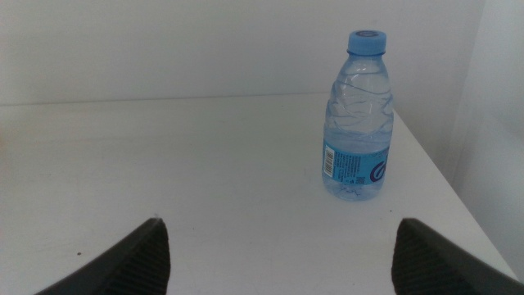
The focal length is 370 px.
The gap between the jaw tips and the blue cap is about 240 mm.
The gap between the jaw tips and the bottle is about 246 mm.
